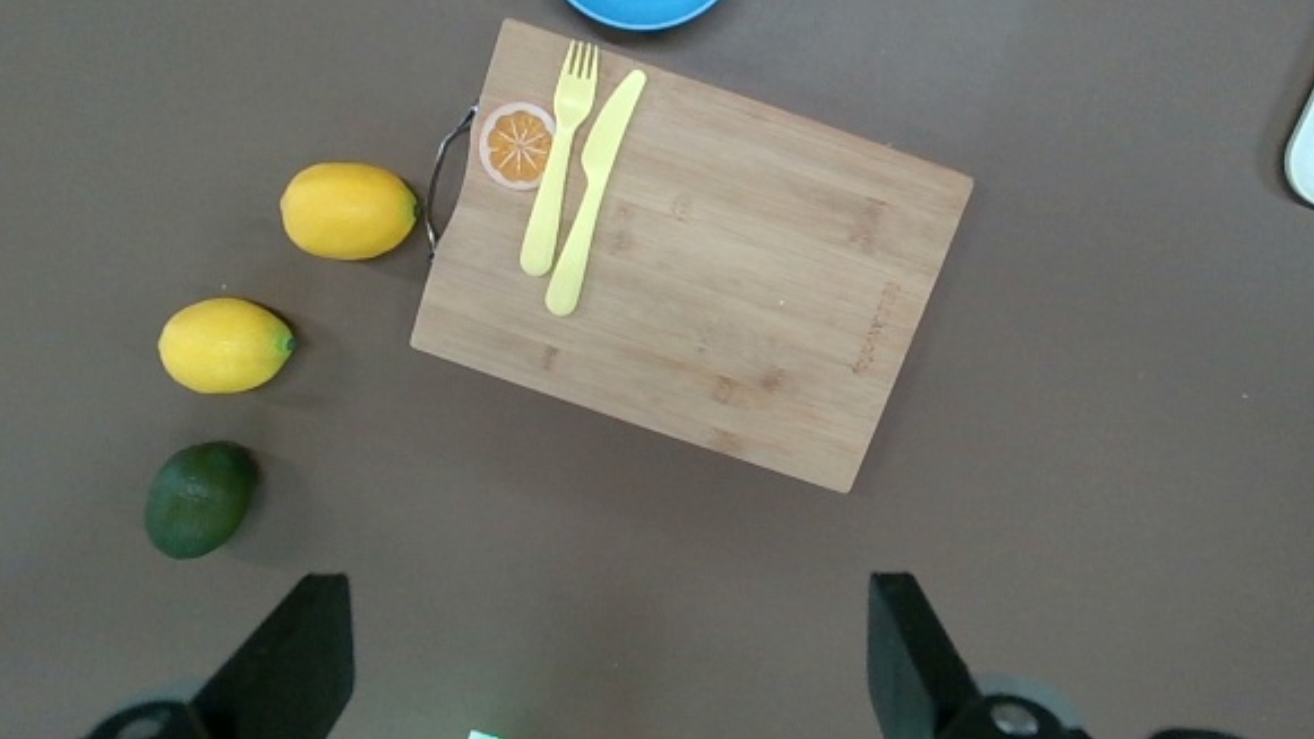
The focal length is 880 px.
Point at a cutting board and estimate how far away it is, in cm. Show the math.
Position in the image: (695, 251)
Opposite edges: (462, 181), (912, 340)
Apparent size = sqrt((912 - 462)^2 + (340 - 181)^2) = 477 px
Real size ≈ 32.5 cm
Depth = focal length * real size / apparent size = 880 * 32.5 / 477 = 60.0 cm
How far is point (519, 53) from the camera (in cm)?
57.8
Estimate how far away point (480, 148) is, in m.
0.589
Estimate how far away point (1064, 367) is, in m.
0.610
